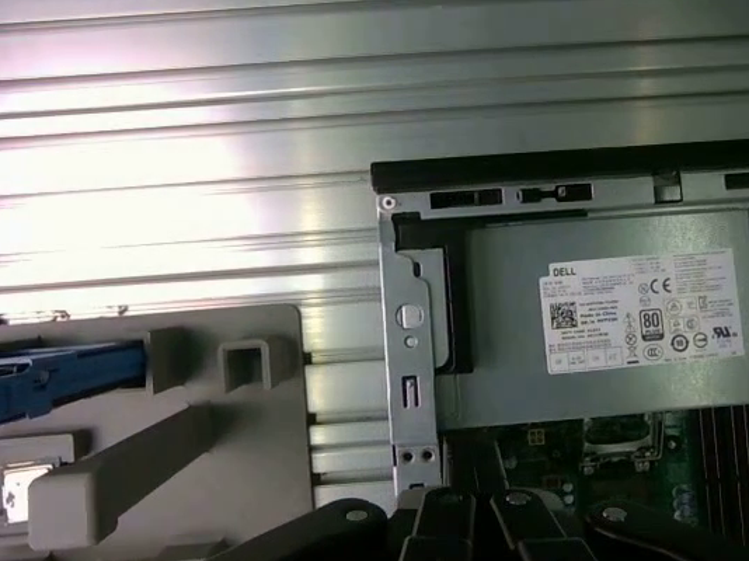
1. I'm about to grab the white label at (624, 312). How wide is it (centimetres)? Return JSON.
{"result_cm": 4.2}
2. how long the white label at (624, 312) in real life
I need it in centimetres. Return JSON.
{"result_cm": 7.6}
